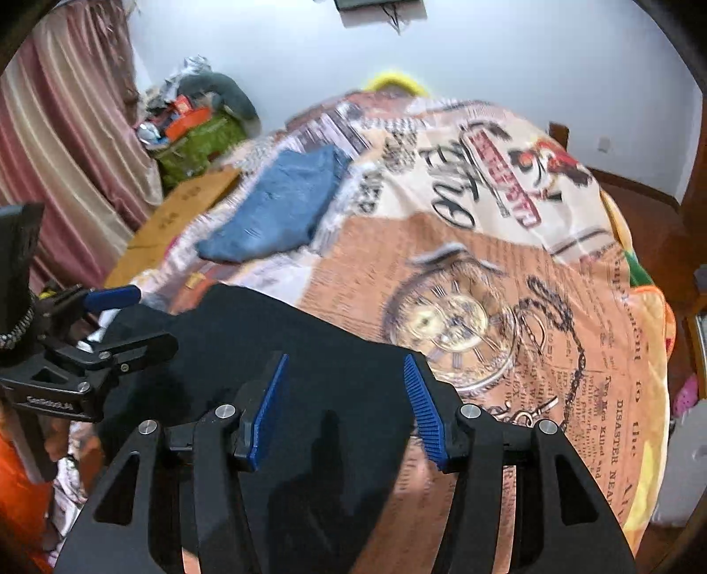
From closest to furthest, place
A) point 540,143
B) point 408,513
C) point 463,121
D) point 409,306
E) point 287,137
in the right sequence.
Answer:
1. point 408,513
2. point 409,306
3. point 540,143
4. point 463,121
5. point 287,137

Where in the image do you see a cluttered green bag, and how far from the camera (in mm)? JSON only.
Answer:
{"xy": [199, 137], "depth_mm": 1188}

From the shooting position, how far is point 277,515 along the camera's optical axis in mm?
131

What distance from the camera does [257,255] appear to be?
41.5 centimetres

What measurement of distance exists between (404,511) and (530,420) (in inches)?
4.63

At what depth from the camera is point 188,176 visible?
139.6 centimetres

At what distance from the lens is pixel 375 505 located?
13.3cm

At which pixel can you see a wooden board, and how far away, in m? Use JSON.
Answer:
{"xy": [176, 220], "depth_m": 0.672}

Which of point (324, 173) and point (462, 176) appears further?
point (324, 173)

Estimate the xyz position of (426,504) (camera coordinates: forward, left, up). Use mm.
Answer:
(132, -52, -136)

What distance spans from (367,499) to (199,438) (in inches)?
5.09

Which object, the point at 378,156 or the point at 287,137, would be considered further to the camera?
the point at 287,137

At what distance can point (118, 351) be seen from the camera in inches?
4.18

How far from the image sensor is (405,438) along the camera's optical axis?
0.160 m

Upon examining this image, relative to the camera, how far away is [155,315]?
33.9 centimetres

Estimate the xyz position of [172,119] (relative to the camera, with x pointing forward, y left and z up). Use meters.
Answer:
(1.157, 1.054, 1.067)

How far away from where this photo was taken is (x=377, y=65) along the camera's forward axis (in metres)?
1.034

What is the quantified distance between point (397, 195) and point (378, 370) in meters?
0.250

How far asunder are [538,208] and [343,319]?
1.043ft

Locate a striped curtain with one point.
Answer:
(66,155)
